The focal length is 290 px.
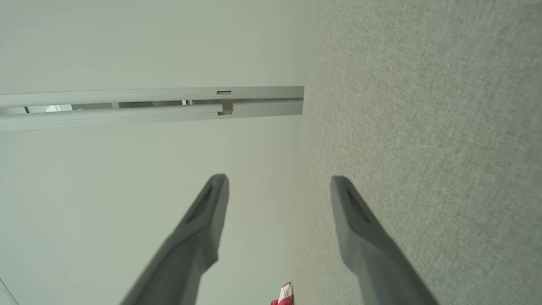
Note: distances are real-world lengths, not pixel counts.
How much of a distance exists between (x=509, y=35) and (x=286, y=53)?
24.29 inches

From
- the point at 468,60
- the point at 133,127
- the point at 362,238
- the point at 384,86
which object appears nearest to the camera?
the point at 362,238

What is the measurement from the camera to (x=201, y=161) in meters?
0.799

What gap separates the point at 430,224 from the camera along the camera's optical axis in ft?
0.533

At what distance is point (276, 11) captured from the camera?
651 mm

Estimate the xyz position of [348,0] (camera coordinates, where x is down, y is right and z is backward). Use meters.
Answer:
(-0.132, 0.068, -0.257)

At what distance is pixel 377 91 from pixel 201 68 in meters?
0.558

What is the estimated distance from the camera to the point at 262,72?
28.08 inches

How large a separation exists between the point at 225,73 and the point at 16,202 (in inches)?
26.74

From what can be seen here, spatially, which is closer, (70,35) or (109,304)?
(70,35)

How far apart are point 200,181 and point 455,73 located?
754mm

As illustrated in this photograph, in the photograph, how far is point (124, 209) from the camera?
2.719ft

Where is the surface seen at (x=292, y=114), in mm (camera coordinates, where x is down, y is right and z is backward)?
(-99, 55, -771)

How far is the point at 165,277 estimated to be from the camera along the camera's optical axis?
0.238 feet

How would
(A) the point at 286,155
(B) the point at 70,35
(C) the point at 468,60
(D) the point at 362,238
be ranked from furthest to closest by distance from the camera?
(A) the point at 286,155 → (B) the point at 70,35 → (C) the point at 468,60 → (D) the point at 362,238

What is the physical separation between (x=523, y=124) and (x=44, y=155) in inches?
35.66

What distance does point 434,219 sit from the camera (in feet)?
0.521

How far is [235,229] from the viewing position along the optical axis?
93.7 centimetres

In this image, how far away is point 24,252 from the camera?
2.842 ft

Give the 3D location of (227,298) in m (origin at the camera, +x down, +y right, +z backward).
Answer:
(0.556, -0.165, -1.091)

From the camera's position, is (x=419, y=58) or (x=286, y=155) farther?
(x=286, y=155)

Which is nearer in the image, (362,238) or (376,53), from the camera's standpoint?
(362,238)
